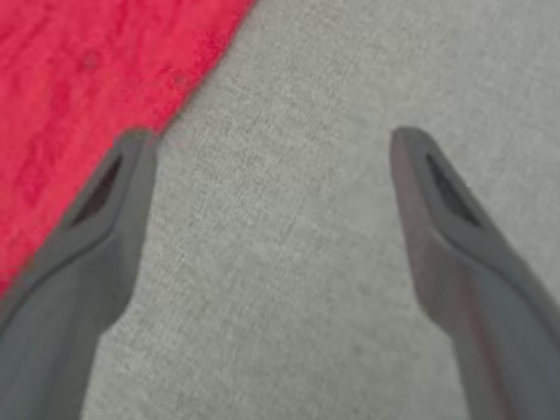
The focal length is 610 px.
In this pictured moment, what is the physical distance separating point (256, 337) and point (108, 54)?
13.5cm

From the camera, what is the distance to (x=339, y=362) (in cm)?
24.6

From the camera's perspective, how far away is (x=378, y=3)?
284mm

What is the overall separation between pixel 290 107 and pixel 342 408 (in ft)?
0.405

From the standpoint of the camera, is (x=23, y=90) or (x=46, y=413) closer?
(x=46, y=413)

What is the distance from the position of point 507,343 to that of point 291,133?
0.641 ft

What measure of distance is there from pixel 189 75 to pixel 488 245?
0.197 metres

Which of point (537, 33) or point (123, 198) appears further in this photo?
point (537, 33)

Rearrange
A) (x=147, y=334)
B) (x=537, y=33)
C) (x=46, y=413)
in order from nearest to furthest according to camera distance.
(x=46, y=413), (x=147, y=334), (x=537, y=33)

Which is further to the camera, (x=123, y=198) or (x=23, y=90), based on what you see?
(x=23, y=90)

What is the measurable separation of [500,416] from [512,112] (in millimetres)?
239

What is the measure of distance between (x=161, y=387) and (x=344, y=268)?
8.4 centimetres

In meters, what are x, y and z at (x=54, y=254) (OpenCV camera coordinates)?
(-0.030, 0.006, 0.081)

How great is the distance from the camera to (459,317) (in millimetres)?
82

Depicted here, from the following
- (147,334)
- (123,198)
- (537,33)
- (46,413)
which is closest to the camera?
(46,413)

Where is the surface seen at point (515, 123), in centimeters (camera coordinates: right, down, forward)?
(11.0, -4.1, 28.0)

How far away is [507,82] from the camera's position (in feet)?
0.935

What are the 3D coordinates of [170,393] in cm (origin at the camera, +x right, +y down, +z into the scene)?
(-4.1, 6.8, 23.6)

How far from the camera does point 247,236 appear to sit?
0.249 meters

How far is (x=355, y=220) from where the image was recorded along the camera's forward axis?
0.845ft

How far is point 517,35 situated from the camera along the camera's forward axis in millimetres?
294

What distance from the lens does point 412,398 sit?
0.814 ft

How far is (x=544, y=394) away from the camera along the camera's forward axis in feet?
0.223
